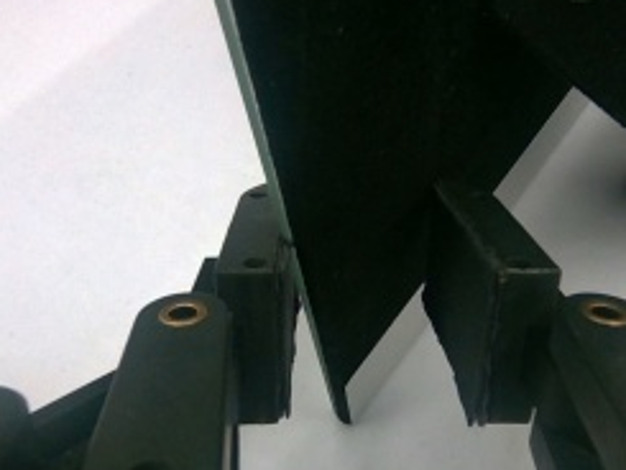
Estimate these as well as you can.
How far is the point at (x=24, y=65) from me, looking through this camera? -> Along the camera's viewing axis, the point at (x=24, y=65) is 26.1 cm out.
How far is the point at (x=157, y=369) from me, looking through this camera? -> Along the camera's viewing axis, the point at (x=157, y=369) is 6.5 cm out.
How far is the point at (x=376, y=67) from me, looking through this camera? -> Along the camera's viewing axis, the point at (x=376, y=67) is 8.5 cm out.
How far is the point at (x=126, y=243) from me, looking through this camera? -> Along the camera's viewing axis, the point at (x=126, y=243) is 18.6 cm out.
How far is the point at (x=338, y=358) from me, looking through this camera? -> Along the camera's viewing axis, the point at (x=338, y=358) is 10.7 cm out.
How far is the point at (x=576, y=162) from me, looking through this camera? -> Along the camera's viewing axis, the point at (x=576, y=162) is 17.9 cm out.
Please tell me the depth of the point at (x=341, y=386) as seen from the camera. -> The point at (x=341, y=386) appears at a camera distance of 11.4 cm.
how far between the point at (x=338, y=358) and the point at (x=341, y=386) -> A straight line from the point at (x=338, y=358) to the point at (x=341, y=386) would be 1.1 cm long.
